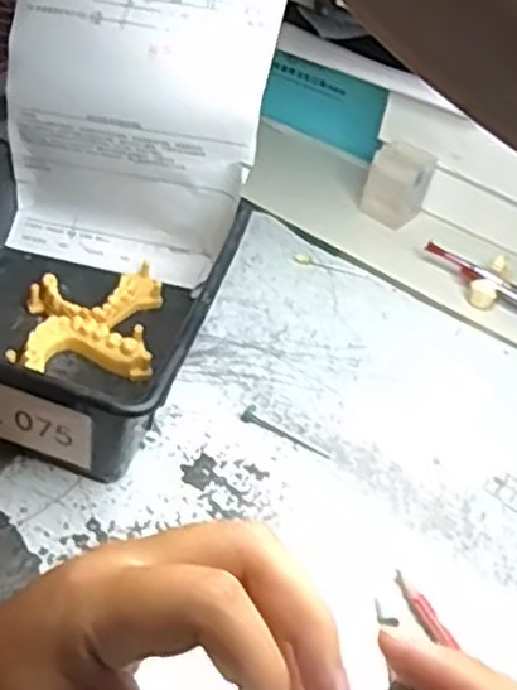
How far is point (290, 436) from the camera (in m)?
0.426
